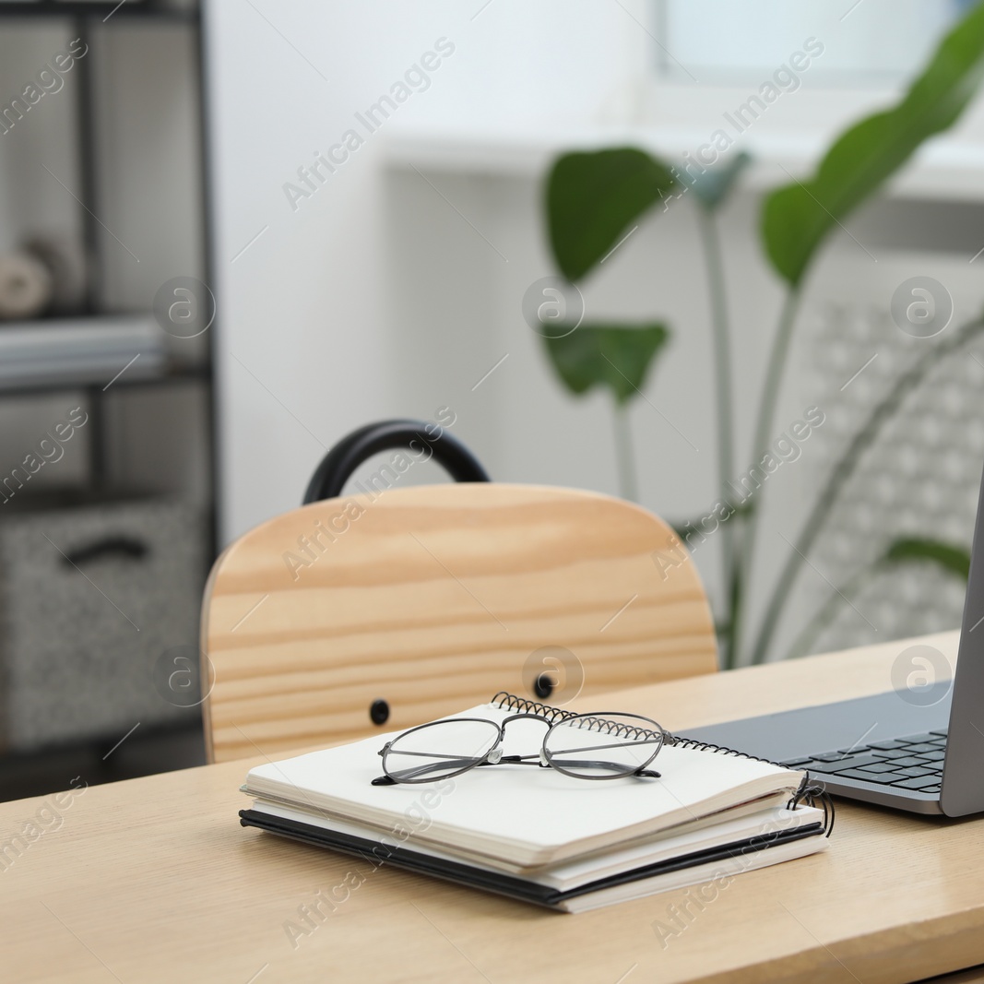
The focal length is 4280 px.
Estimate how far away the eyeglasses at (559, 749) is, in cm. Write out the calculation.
Endpoints: (382, 749), (666, 743)
True size ≈ 13.6 cm
Size in pixels = sqrt((666 - 382)^2 + (749 - 743)^2) = 284 px
Depth = focal length * true size / size in pixels = 4280 * 13.6 / 284 = 205.0 cm
